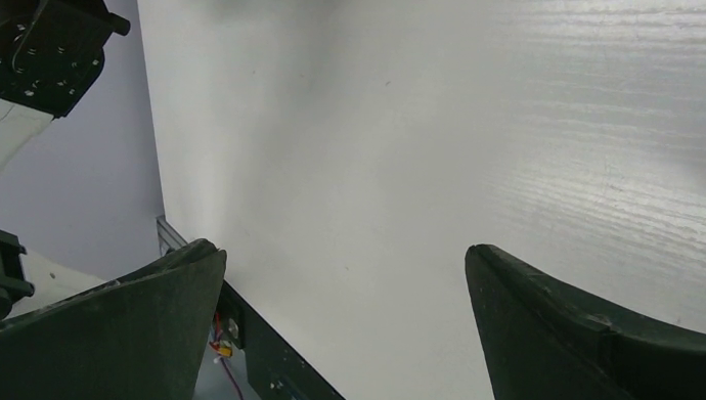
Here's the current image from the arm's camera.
Point x=350, y=233 appears at a camera distance of 36.9 cm.
Seen from the camera, point x=34, y=397 lies at a depth of 6.1 cm.
Point x=148, y=168 sits 84.3 cm from the camera.
The real-world distance between point x=34, y=397 and point x=350, y=233 is approximately 31.2 cm.
From the viewpoint, point x=78, y=113 is farther than point x=647, y=232 by approximately 56.1 cm.
Point x=432, y=140 lies at a distance from point x=647, y=232 of about 12.7 cm.
Depth comparison of point x=432, y=140 and point x=136, y=54: the farther is point x=136, y=54.
